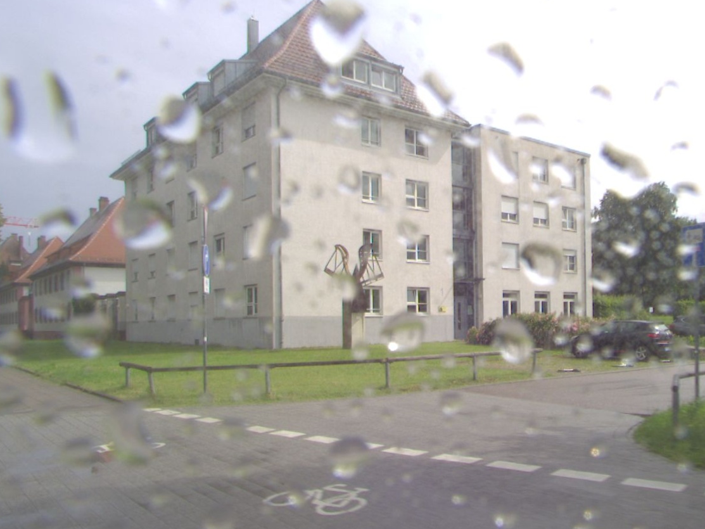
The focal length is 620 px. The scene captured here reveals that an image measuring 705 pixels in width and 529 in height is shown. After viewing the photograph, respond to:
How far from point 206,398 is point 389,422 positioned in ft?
15.1

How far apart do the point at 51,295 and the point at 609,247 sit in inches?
2464

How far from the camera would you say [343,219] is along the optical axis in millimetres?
30392

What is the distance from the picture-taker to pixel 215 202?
34426 mm

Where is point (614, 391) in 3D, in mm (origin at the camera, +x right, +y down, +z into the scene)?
(5676, 2639, 12706)

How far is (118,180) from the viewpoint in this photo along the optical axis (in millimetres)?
48945

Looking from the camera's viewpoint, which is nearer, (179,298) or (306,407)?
(306,407)

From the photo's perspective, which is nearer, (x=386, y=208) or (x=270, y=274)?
(x=270, y=274)

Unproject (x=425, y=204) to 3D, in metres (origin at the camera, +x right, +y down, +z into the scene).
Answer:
(3.97, -3.08, 33.63)

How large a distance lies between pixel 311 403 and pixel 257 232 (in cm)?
1879

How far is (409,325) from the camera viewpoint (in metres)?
32.1

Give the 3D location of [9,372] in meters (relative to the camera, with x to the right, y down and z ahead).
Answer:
(-10.99, 3.44, 22.15)

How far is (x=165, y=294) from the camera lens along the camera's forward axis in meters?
40.9

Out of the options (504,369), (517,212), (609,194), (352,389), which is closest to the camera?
(352,389)

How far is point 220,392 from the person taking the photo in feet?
43.2

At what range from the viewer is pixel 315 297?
95.9 feet

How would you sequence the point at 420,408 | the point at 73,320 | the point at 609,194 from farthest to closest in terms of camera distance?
the point at 609,194 → the point at 73,320 → the point at 420,408

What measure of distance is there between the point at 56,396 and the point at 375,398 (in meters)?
6.99

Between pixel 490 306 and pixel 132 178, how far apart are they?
90.6ft

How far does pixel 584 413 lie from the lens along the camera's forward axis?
963 cm

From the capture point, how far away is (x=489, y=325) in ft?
96.7

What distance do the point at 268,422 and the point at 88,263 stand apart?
5830 centimetres

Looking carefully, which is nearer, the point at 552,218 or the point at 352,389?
the point at 352,389
